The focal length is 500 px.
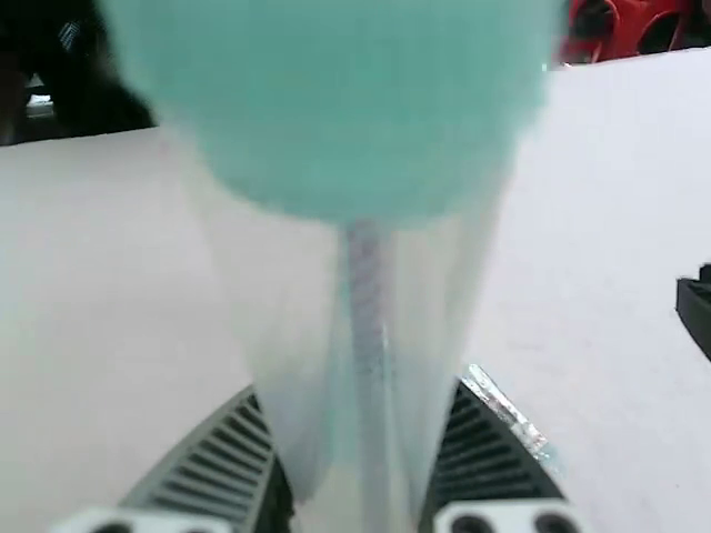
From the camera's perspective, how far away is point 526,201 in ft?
1.297

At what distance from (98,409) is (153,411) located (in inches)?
1.16

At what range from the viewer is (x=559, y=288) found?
336 mm

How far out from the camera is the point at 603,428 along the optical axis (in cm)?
27.0

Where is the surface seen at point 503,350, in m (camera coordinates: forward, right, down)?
(0.301, 0.088, 0.051)

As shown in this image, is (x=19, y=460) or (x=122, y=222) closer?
(x=19, y=460)

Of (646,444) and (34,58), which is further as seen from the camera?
(34,58)

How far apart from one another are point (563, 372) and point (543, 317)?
0.040m

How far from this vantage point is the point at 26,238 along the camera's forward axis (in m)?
0.348

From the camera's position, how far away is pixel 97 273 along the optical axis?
0.330 meters

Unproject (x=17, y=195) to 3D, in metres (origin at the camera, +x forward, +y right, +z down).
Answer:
(0.376, -0.254, -0.052)

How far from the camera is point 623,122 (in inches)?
18.59

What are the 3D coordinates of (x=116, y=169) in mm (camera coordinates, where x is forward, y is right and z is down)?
(401, -191, -77)

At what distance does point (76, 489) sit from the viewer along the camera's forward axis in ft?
0.785

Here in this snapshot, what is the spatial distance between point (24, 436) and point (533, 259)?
0.323 metres

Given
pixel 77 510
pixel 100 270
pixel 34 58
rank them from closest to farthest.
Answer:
pixel 77 510, pixel 100 270, pixel 34 58

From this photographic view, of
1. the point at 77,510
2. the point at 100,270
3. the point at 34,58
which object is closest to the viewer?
the point at 77,510

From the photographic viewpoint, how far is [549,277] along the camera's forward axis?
34.3cm

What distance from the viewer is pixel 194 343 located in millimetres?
296

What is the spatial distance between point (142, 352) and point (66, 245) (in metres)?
0.112

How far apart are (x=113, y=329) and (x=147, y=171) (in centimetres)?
15.1

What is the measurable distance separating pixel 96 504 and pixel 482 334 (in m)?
0.223

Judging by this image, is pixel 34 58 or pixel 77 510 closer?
pixel 77 510
